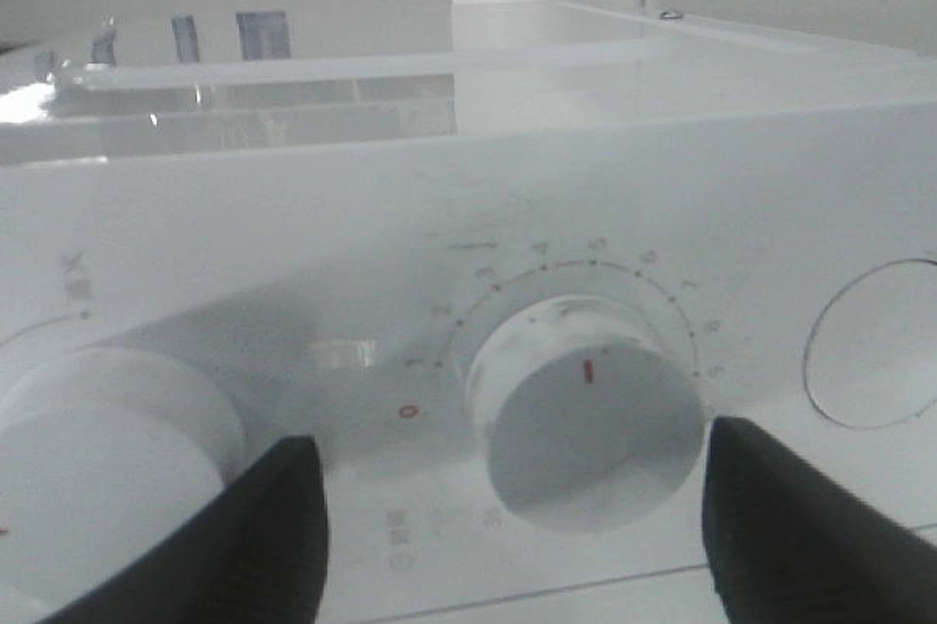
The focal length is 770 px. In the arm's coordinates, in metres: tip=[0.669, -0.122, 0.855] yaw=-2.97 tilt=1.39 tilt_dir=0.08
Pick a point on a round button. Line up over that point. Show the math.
Round button: pixel (891, 343)
Going straight down, the gripper lands at: (497, 483)
Offset right in the image: about -0.013 m (as if seen from straight overhead; perspective puts the point's pixel right of the landing spot)
Offset up in the image: about 0.013 m
Image right, in the arm's axes = (cos(yaw), sin(yaw)) = (cos(-2.97), sin(-2.97)) = (-0.985, -0.171)
Image up, in the arm's axes = (-sin(yaw), cos(yaw)) = (0.171, -0.985)
Move = offset right * image right + offset up * image up = -0.013 * (-0.985, -0.171) + 0.013 * (0.171, -0.985) = (0.015, -0.011) m
New position = tip + move = (0.669, -0.122) + (0.015, -0.011) = (0.684, -0.133) m
Distance to move = sqrt(0.015^2 + (-0.011)^2) = 0.019 m
Lined up before the move (within 0.02 m)? 0.019 < 0.02, so yes
